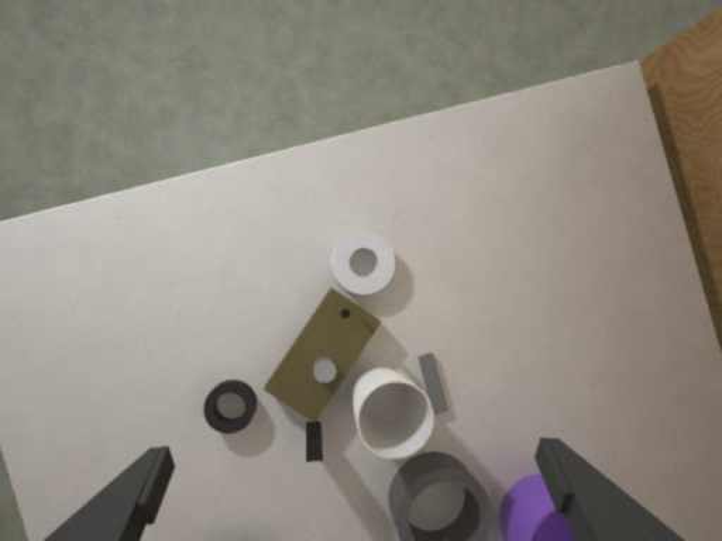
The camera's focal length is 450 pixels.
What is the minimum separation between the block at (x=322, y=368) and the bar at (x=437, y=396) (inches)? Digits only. 2.4
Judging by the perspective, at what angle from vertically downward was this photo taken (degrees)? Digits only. 7
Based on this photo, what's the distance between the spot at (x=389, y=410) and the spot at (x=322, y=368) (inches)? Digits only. 4.1
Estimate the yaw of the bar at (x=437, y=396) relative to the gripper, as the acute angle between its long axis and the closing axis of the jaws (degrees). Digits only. 76
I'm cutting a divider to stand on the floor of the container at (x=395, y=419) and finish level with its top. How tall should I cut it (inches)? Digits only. 3.5
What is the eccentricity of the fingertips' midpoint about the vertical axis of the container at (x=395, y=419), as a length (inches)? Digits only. 4.1
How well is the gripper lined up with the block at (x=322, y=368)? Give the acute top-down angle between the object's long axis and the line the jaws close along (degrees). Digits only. 55
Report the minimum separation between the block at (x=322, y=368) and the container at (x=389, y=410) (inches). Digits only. 0.6
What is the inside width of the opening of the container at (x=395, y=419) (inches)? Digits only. 2.7
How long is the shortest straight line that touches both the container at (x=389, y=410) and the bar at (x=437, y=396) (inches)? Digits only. 0.8
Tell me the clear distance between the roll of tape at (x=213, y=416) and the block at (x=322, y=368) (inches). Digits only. 0.6
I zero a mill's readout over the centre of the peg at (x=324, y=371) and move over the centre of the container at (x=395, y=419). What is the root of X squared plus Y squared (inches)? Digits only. 2.9
